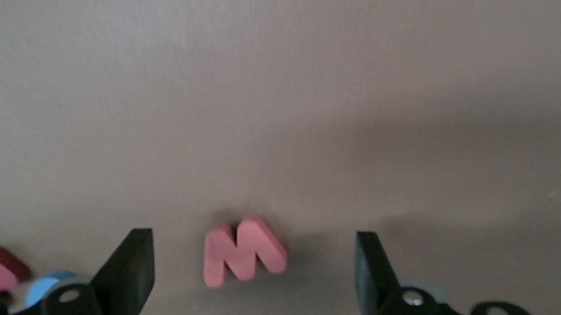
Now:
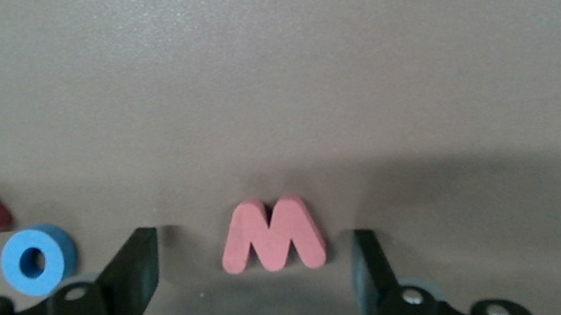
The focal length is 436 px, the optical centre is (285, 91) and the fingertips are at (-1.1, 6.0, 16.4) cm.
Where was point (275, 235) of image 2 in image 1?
[242, 252]
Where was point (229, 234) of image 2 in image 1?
[205, 256]
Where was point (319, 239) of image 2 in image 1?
[279, 249]
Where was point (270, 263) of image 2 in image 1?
[243, 275]
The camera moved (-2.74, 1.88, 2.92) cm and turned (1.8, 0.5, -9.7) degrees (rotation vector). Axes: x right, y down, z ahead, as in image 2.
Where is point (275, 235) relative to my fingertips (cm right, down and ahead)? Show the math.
In image 1: (242, 252)
Lens distortion: small
Without the rotation = (242, 252) rotated by (-1.8, -0.5, 9.7) degrees = (210, 258)
Parallax in x = 210 - 275 = -65 px
Pixels from centre = 210 - 285 = -75 px
Depth = (focal length * move right - pixels from centre * move ahead) / parallax = (436 * (-2.74) - (-75) * 2.92) / (-65) = (-1194.64 - (-219)) / (-65) = -975.64 / (-65) = 15.0 cm
Right of the camera = (x - centre x) * depth / focal length = (275 - 285) * 15.0 / 436 = -0.3 cm
Down from the camera = (y - centre y) * depth / focal length = (235 - 91) * 15.0 / 436 = 5.0 cm
From the fingertips = (right, down, depth) - fingertips = (-0.3, 5.0, 15.0) - (-1.1, 6.0, 16.4) = (0.8, -1.0, -1.4) cm
Between the fingers? maybe
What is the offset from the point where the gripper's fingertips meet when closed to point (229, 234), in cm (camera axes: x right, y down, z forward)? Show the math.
In image 1: (205, 256)
Lens distortion: small
Without the rotation = (205, 256) rotated by (-1.8, -0.5, 9.7) degrees = (172, 256)
Parallax in x = 172 - 229 = -57 px
Pixels from centre = 172 - 285 = -113 px
Depth = (focal length * move right - pixels from centre * move ahead) / parallax = (436 * (-2.74) - (-113) * 2.92) / (-57) = (-1194.64 - (-329.96)) / (-57) = -864.68 / (-57) = 15.2 cm
Right of the camera = (x - centre x) * depth / focal length = (229 - 285) * 15.2 / 436 = -2.0 cm
Down from the camera = (y - centre y) * depth / focal length = (234 - 91) * 15.2 / 436 = 5.0 cm
From the fingertips = (right, down, depth) - fingertips = (-2.0, 5.0, 15.2) - (-1.1, 6.0, 16.4) = (-0.9, -1.0, -1.2) cm
Between the fingers? maybe
